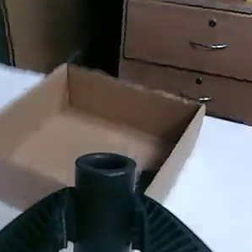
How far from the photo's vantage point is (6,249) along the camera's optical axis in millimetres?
98

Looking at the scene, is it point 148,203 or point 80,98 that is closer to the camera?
point 148,203

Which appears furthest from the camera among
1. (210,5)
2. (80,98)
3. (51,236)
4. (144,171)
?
(210,5)

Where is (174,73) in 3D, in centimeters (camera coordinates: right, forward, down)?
(16.0, 128.3, -17.4)

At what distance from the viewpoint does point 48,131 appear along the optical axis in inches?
15.47

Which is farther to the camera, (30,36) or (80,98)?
(30,36)

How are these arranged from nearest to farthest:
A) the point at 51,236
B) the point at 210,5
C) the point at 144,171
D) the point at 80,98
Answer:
1. the point at 51,236
2. the point at 144,171
3. the point at 80,98
4. the point at 210,5

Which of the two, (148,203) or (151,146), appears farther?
(151,146)

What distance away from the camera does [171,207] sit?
0.325 meters

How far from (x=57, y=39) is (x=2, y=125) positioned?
1.207 metres

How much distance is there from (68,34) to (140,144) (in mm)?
1264

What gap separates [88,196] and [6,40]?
1198 millimetres

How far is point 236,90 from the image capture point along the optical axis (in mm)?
1250

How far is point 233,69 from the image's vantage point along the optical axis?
3.962 feet

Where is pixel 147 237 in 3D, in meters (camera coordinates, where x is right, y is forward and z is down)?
(0.006, 0.107, 0.031)

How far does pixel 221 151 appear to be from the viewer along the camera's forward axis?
39.4cm

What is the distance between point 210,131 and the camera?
0.420 metres

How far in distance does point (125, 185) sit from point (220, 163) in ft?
0.904

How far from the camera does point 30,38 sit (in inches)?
51.31

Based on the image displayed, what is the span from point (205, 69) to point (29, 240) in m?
1.187

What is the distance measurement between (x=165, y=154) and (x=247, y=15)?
2.818 feet

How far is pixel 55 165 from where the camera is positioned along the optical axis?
0.353 meters

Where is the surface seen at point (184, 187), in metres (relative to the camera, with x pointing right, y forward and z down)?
(0.053, 0.346, 0.056)
